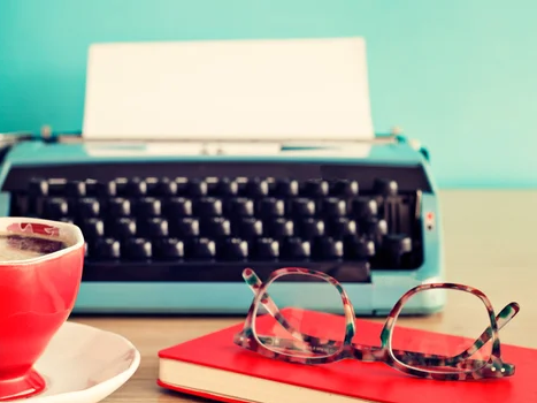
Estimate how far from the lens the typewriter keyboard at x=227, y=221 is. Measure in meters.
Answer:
1.001
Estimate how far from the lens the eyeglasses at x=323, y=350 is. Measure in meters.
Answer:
0.787
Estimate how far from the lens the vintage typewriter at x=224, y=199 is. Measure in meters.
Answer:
1.019
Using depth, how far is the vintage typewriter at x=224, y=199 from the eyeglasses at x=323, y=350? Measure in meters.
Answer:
0.253
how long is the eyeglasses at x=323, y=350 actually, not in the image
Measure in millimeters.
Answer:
148
